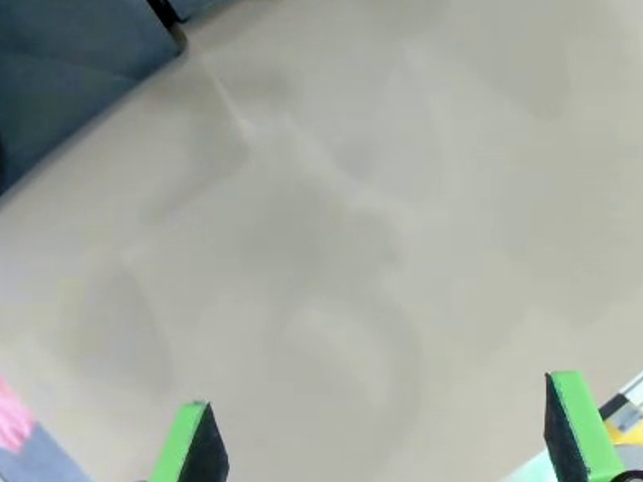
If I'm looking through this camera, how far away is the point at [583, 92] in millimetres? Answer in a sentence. It's about 359 millimetres away.
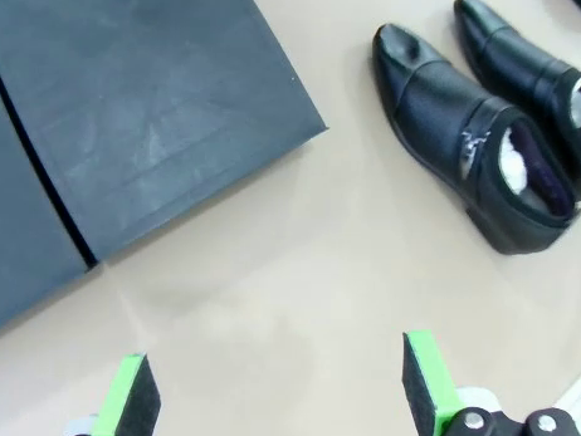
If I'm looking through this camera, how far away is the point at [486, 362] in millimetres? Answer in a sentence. It's about 414 millimetres away.
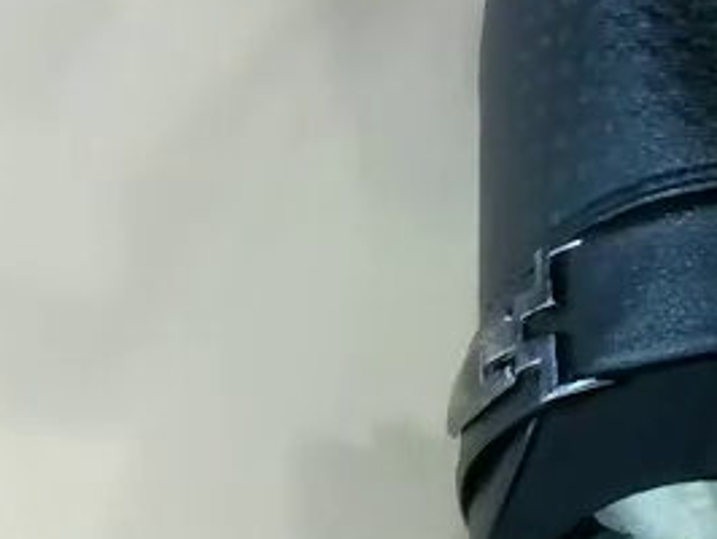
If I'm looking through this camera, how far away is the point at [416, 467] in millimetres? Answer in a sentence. It's about 221 millimetres away.
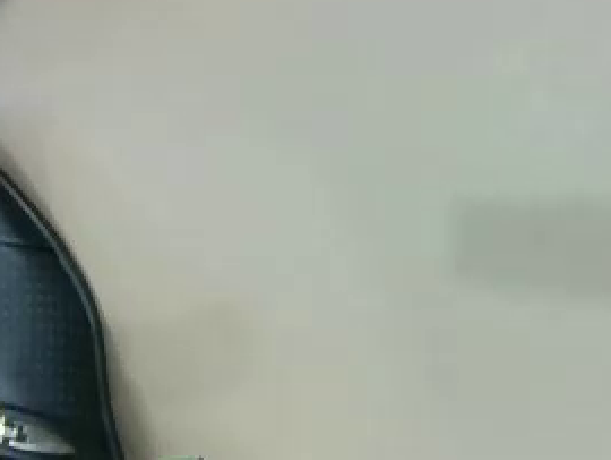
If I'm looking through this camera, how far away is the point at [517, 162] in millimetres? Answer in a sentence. It's about 295 millimetres away.
